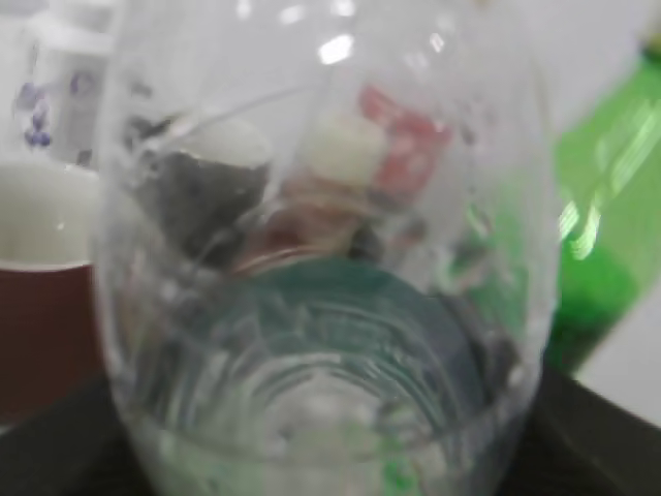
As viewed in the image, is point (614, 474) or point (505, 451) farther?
point (505, 451)

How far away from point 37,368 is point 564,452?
200 millimetres

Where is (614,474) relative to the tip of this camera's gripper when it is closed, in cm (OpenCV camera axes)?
(3.2, 0.2, -6.5)

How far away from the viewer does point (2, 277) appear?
16.9 cm

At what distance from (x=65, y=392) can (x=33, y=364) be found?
27mm

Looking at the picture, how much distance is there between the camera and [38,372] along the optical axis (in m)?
0.201

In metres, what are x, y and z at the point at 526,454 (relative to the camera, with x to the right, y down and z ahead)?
(0.027, 0.032, 0.073)

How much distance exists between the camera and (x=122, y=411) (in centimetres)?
7.5

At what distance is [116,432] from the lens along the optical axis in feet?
0.231

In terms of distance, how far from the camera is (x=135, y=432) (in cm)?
7.7

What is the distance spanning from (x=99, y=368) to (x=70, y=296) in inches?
1.89

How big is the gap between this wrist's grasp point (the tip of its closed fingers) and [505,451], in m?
0.050

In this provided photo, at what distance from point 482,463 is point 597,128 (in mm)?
262

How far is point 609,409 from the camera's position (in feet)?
0.240

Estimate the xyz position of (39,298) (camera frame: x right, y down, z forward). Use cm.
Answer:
(-10.6, 2.5, 18.5)

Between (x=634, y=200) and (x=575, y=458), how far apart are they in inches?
10.85

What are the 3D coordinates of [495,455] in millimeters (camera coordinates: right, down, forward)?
(27, 38, 86)

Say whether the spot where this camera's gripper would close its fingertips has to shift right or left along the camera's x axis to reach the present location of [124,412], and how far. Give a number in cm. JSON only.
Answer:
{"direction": "left", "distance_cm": 2.9}

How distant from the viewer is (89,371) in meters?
0.222

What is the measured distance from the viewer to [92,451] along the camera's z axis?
0.065m

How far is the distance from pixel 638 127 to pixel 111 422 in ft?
1.000

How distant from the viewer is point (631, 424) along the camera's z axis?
0.226ft
